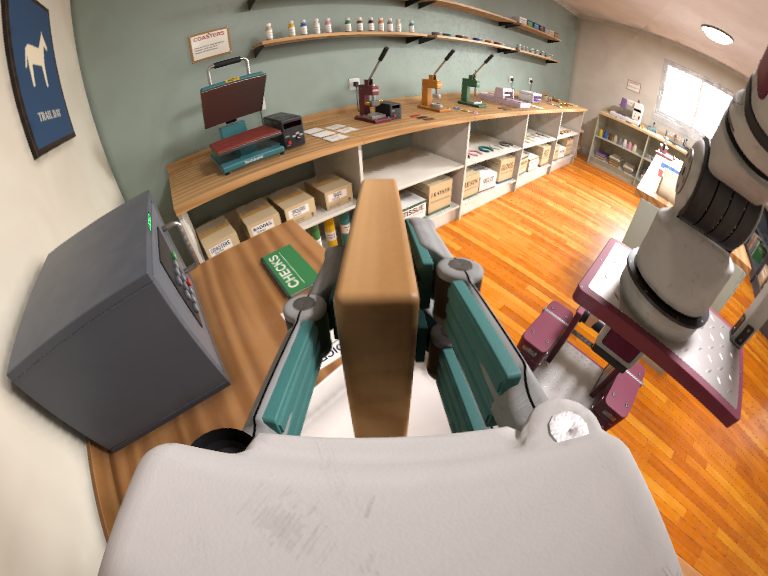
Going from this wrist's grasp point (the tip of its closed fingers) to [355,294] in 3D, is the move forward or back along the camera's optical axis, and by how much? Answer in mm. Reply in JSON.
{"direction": "back", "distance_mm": 50}

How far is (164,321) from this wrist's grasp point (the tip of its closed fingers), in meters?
0.322

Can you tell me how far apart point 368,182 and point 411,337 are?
129 millimetres

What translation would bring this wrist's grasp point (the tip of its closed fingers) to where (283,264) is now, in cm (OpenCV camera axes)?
(-21.9, -4.8, 50.4)

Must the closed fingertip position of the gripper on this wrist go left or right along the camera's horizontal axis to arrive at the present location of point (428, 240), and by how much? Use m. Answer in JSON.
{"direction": "right", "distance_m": 0.018}

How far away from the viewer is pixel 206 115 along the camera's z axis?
101.5cm

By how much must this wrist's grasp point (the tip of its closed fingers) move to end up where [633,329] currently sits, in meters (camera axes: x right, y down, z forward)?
(0.336, 0.059, 0.172)

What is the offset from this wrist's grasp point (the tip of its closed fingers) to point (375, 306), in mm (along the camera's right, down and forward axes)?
(0, 9, -50)

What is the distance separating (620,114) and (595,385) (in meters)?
4.155

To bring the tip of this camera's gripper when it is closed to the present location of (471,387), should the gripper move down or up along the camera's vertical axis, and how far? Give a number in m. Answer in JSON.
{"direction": "down", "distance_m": 0.028}

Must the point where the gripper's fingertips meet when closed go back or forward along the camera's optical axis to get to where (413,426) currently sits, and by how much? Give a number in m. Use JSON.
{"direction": "forward", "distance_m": 0.252}

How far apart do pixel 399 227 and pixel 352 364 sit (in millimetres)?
57

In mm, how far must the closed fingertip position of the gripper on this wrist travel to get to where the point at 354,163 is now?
1490

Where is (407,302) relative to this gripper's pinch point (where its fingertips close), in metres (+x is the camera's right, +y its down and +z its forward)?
(0.008, 0.008, -0.050)

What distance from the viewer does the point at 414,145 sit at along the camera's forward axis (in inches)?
89.27

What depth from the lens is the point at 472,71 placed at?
7.215 ft

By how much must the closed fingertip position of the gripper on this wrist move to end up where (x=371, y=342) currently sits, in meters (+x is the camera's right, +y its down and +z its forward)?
(-0.002, 0.020, -0.043)

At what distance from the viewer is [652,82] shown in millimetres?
2318

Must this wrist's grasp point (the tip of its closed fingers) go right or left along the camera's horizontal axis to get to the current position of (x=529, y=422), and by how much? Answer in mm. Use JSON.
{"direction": "right", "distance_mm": 26}

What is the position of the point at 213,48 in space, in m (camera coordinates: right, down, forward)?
(-0.886, -1.244, 1.027)
